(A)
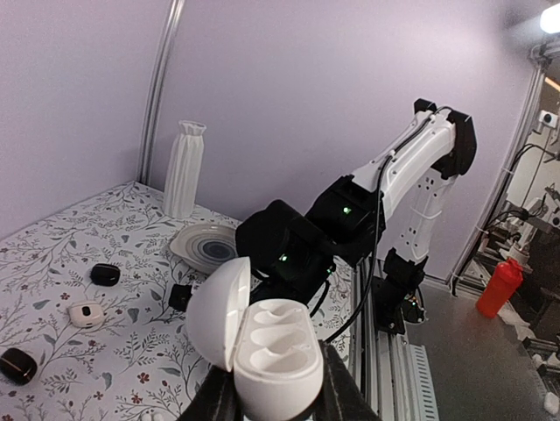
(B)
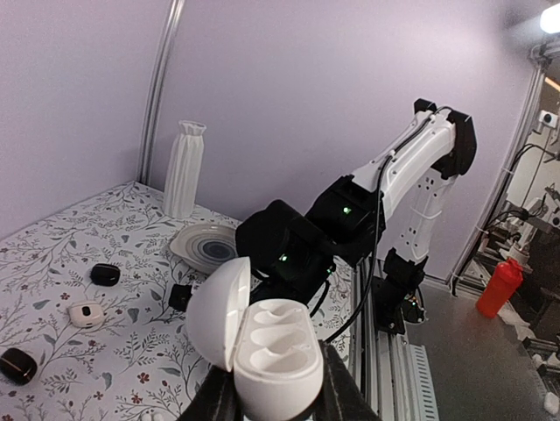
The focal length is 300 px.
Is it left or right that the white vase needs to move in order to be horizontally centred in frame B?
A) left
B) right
B)

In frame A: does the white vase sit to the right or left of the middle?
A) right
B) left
B)

